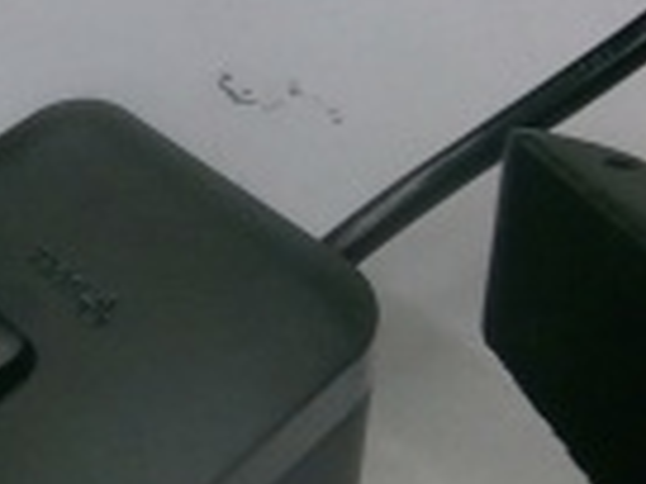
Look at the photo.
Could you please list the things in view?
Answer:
Two dark box-like objects, a dark cable, a pale surface
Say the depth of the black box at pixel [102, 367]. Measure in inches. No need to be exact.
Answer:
5 inches
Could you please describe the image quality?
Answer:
The image is blurry, low in resolution and rather dimly lit.
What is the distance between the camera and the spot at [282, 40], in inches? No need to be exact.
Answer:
10 inches
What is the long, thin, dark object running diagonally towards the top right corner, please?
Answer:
A cable
